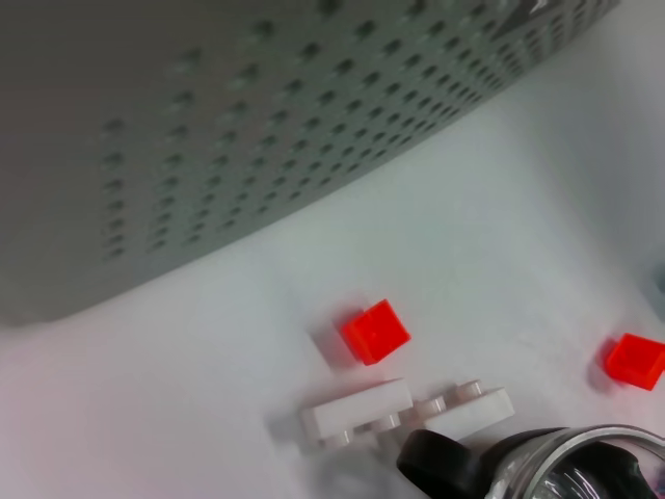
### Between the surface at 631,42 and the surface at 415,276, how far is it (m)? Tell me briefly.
0.160m

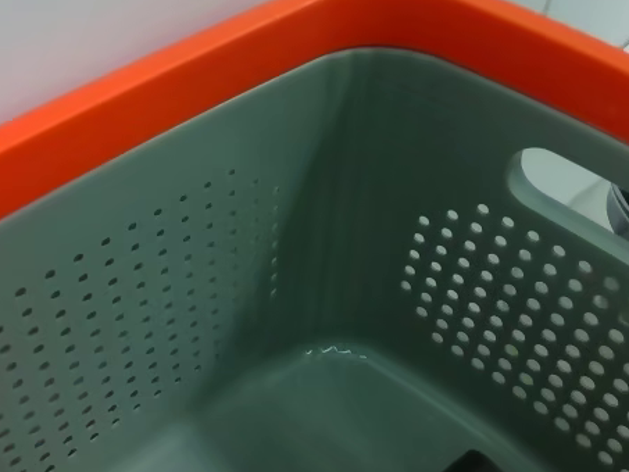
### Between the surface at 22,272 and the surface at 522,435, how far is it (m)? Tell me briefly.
0.230m

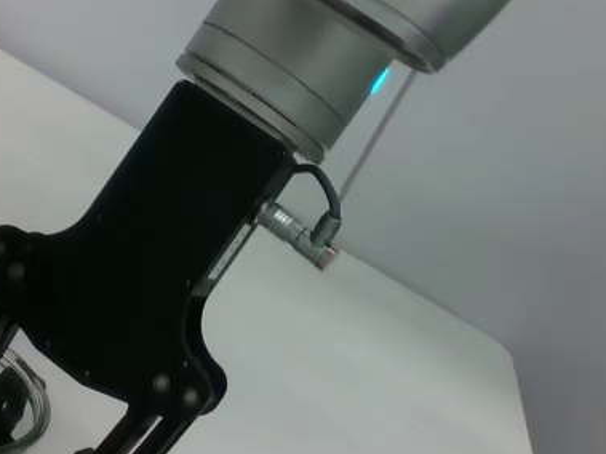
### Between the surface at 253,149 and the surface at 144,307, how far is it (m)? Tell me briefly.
0.053m

